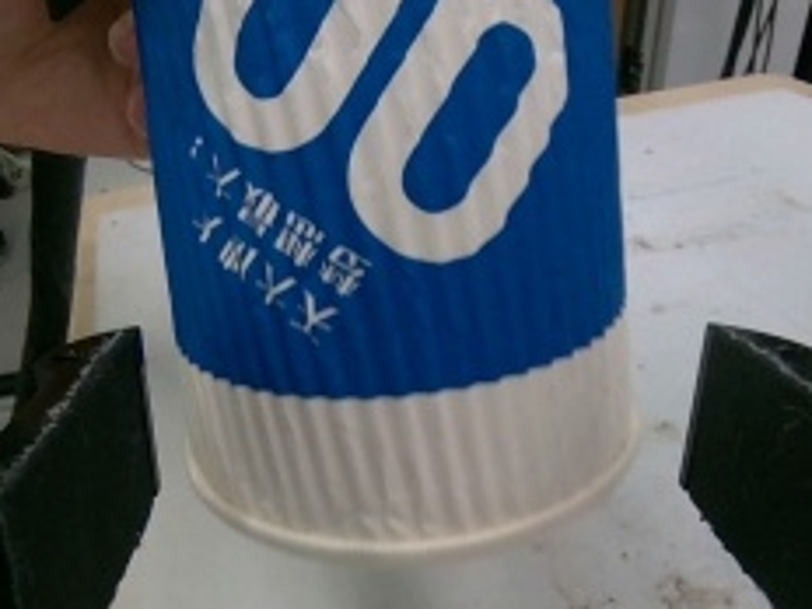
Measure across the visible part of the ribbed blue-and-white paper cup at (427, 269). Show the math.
Real span ~ 6.3 cm
Edge pixels: (171, 284), (621, 259)
Span in the image = sqrt((621 - 171)**2 + (284 - 259)**2) = 451 px
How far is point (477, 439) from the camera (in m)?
0.101
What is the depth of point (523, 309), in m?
0.098
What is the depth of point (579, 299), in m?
0.101
